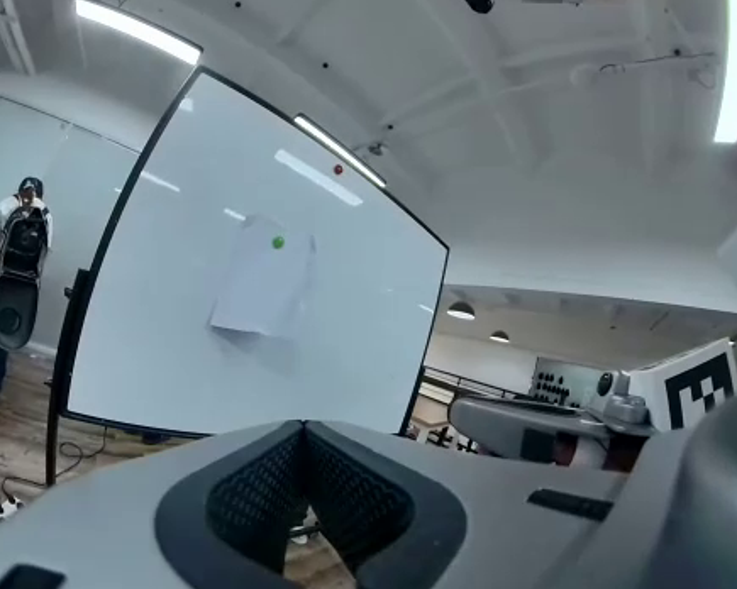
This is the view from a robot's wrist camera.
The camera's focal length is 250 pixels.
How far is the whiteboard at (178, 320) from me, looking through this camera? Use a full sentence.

The camera is separated from the whiteboard at (178, 320) by 0.439 m.

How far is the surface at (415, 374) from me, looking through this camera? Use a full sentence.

The camera is separated from the surface at (415, 374) by 1.078 m.

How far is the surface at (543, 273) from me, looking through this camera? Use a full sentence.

The camera is separated from the surface at (543, 273) by 3.575 m.

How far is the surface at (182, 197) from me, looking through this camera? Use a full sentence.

The camera is separated from the surface at (182, 197) by 0.427 m.

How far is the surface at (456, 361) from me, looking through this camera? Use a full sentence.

The camera is separated from the surface at (456, 361) by 6.175 m.

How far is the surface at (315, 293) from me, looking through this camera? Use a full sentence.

The camera is separated from the surface at (315, 293) by 0.690 m.

